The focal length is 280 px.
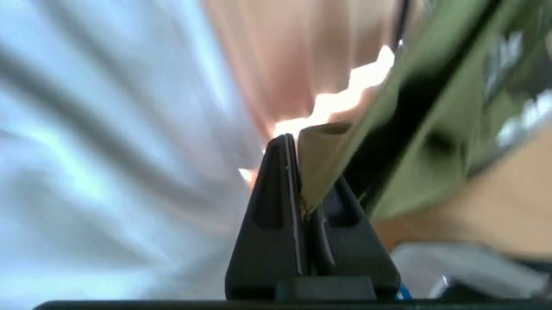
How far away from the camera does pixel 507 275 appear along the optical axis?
47.8 centimetres
